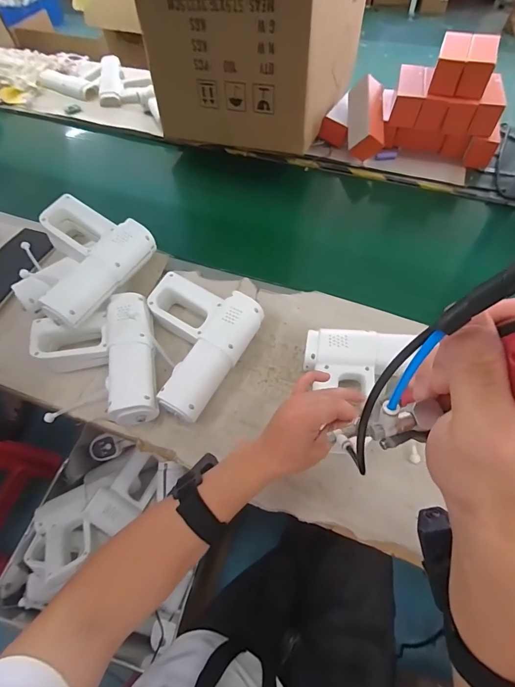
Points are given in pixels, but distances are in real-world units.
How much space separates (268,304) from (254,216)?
640 mm

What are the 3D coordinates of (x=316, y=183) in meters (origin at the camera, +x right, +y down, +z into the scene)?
(0.169, -0.457, 1.011)

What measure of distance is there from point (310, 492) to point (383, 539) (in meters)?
0.104

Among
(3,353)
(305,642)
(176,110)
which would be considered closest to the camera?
(305,642)

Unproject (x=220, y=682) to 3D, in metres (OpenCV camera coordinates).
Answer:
(-0.047, 0.430, 0.447)

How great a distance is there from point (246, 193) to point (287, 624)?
3.459 feet

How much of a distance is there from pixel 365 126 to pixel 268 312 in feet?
1.714

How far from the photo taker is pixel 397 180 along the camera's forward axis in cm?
85.6

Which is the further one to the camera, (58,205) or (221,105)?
(221,105)

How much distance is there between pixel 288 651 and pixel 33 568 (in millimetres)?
553

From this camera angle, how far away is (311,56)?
0.683m

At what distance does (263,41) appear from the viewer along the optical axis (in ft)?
2.224

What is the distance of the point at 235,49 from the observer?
27.76 inches

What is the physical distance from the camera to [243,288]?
2.119ft

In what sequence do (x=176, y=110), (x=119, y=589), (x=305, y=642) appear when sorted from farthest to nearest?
(x=176, y=110)
(x=305, y=642)
(x=119, y=589)

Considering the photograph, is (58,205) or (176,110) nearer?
(58,205)

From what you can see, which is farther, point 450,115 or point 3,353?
point 450,115

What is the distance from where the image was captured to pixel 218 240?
126.3cm

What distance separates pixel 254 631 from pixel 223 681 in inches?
3.02

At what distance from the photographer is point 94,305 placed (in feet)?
1.841

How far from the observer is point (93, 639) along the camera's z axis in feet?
0.997

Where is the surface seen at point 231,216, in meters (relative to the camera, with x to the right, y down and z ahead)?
(-0.088, -0.424, 1.182)

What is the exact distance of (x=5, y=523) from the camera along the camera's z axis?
102.1cm
